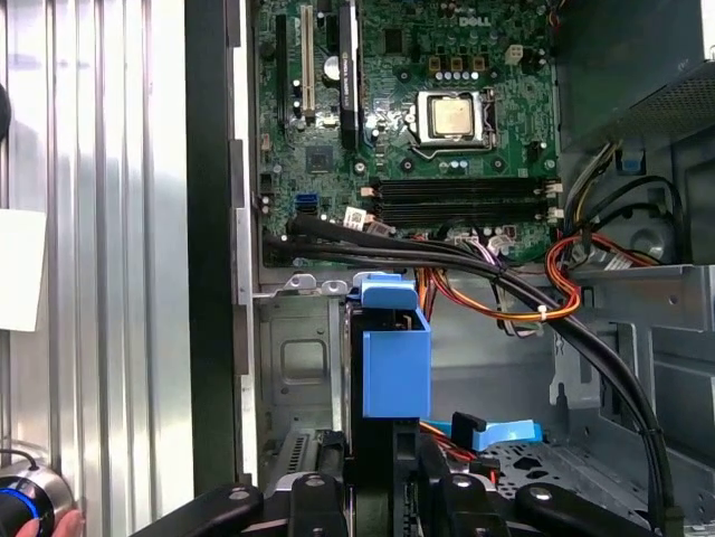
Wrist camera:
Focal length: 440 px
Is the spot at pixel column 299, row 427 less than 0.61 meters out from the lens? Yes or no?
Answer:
Yes.
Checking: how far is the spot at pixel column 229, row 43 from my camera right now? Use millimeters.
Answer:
Roughly 203 millimeters from the viewpoint.
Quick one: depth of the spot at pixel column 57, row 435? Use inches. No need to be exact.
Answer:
Close to 14 inches.
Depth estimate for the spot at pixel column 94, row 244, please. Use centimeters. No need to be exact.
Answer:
I'd say 36 centimeters.
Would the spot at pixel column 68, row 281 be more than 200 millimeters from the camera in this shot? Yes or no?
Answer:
Yes.
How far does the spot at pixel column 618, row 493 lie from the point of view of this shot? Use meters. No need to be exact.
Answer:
0.26 meters, roughly.
